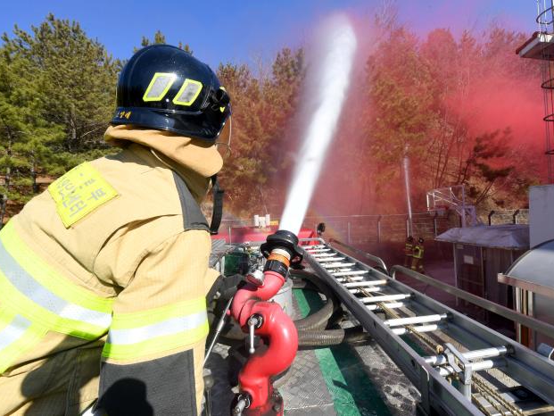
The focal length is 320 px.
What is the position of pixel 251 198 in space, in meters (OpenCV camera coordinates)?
(-1.92, -0.71, 24.51)

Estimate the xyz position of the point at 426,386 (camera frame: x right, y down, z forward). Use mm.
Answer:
(689, 821, 1463)

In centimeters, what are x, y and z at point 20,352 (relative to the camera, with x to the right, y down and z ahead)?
(-71, 40, 93)

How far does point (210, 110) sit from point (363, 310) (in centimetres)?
179

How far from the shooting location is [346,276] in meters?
3.72

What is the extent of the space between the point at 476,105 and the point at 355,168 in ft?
63.0

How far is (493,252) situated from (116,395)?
33.0 ft

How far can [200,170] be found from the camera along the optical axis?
42.5 inches

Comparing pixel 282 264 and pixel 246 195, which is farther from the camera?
pixel 246 195

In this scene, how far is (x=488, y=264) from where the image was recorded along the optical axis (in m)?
8.74

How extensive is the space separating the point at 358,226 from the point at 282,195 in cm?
781

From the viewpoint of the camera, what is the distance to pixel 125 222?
84 cm

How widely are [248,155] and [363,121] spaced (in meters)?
8.81

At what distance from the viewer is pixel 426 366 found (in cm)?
148

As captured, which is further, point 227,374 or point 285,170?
point 285,170

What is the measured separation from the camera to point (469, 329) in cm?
200

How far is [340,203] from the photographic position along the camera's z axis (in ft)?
95.1

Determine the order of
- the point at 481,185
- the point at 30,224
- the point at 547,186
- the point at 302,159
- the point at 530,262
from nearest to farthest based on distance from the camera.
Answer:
1. the point at 30,224
2. the point at 530,262
3. the point at 547,186
4. the point at 302,159
5. the point at 481,185

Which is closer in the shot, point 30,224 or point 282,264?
point 30,224

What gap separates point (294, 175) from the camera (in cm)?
2200

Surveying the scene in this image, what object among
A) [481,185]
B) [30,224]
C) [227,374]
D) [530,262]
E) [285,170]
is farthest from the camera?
[481,185]

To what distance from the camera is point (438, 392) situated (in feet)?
4.52

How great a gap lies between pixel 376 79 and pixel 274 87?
7.39m
